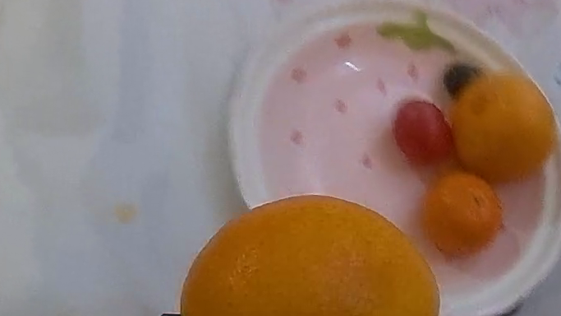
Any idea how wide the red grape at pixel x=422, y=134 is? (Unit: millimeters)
Around 32mm
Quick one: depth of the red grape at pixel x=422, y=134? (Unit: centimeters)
Around 26.7cm
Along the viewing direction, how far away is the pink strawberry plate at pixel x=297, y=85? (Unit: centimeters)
Around 28.2cm
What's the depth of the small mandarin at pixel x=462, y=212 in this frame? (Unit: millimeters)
Around 244mm
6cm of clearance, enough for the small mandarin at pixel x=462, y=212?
Yes
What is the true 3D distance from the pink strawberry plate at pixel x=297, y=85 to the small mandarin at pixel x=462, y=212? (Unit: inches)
Around 4.5in
